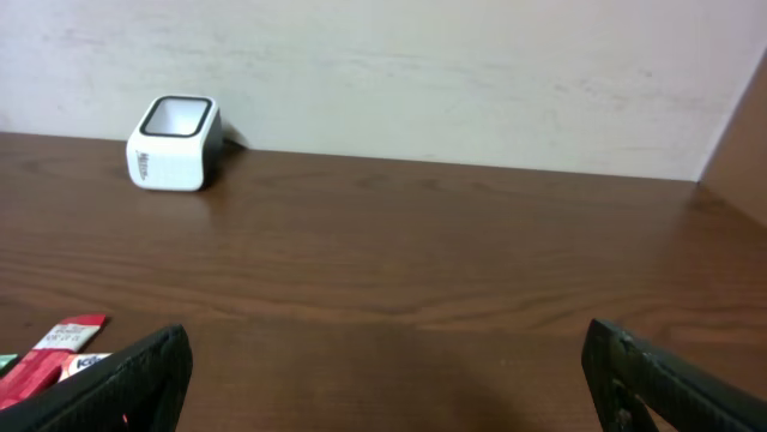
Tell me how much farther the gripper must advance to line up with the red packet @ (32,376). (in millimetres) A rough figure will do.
108 mm.
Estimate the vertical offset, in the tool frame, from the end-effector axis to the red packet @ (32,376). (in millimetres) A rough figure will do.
126 mm down.
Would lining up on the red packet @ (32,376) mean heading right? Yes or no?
No.
